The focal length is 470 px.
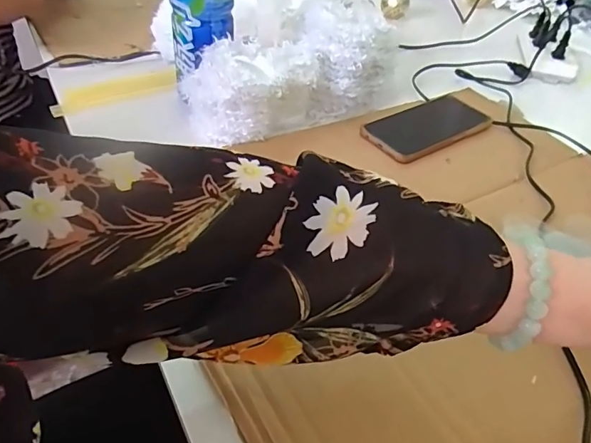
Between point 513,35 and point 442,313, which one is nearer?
point 442,313

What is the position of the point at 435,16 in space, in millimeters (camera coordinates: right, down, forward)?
(318, -467, 1047)

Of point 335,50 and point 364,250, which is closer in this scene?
point 364,250

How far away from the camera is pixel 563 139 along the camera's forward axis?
596 millimetres

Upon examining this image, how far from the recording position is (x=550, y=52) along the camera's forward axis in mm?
778

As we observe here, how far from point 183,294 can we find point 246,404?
13.3cm

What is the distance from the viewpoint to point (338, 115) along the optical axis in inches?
23.93

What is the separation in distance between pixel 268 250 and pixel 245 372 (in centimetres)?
14.4

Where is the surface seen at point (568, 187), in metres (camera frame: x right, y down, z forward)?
(0.312, -0.039, 0.529)

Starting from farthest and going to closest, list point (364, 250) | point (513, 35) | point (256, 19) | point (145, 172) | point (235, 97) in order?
point (513, 35) > point (256, 19) > point (235, 97) > point (364, 250) > point (145, 172)

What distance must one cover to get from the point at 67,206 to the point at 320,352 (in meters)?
0.138

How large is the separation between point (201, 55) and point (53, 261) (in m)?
0.417

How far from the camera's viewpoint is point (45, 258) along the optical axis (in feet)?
0.542

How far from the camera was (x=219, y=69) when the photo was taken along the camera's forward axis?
0.511 metres

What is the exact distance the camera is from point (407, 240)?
0.227 metres

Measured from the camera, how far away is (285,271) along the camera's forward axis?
0.700ft

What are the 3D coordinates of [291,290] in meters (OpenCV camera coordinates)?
(-0.002, 0.032, 0.221)

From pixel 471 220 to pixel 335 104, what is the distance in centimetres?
37.6

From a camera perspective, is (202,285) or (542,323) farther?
(542,323)

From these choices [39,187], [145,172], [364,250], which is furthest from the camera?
[364,250]

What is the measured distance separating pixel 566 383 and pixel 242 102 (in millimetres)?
392

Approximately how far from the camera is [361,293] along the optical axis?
0.224m

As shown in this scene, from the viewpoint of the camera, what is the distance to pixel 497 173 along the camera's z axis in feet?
1.754
